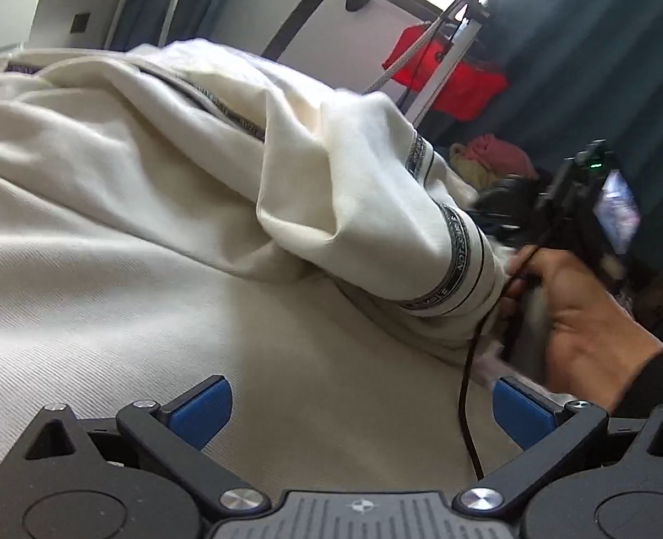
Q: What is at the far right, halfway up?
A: It is a person's hand gripping a dark handheld device with a lit screen.
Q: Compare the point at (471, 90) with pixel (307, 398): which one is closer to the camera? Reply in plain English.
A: Pixel (307, 398), it seems.
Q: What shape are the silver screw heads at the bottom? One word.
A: Round
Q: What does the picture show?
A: A gripper with blue pads faces a large piece of cream fabric with dark patterned trim, while a person's hand holds a dark device with a screen next to it.
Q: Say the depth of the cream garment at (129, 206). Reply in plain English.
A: 19.8 cm from the camera.
